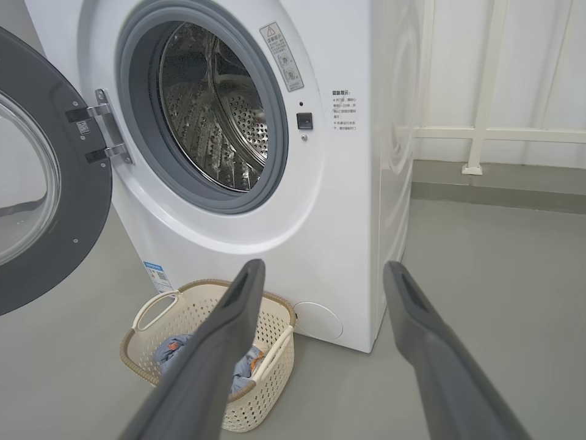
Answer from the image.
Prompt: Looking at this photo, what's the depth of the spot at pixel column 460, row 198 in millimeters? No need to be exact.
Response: 1061 millimetres

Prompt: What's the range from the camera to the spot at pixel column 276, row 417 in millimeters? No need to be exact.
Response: 506 millimetres

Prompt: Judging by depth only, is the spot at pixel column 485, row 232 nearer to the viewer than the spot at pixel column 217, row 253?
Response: No

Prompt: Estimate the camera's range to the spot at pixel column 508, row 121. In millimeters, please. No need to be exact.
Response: 989 millimetres

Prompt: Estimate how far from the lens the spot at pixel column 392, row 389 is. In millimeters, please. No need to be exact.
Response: 514 millimetres

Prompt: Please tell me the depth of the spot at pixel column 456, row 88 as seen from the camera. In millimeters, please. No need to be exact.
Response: 1010 millimetres

